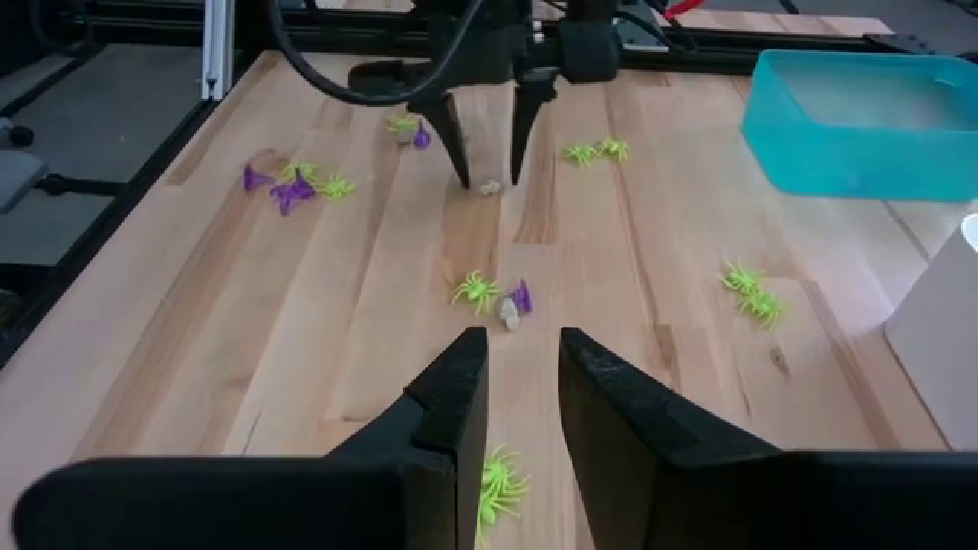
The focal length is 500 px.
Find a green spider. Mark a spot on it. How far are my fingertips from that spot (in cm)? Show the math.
Where the fingertips would meet: pixel (534, 357), depth ≈ 10.9 cm
Green spider: pixel (480, 291), depth ≈ 32.2 cm
Forward = object depth − fingertip depth = 32.2 − 10.9 = 21.3 cm
Right of the fingertips ≈ -1.4 cm
Down from the fingertips ≈ -0.6 cm
Total distance = √(forward² + right² + down²) = √(21.3² + (-1.4)² + (-0.6)²) = 21.4 cm
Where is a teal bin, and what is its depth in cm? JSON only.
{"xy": [833, 138], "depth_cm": 35.9}
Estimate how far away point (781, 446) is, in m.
0.26
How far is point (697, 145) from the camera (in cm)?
44.3
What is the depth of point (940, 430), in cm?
26.6
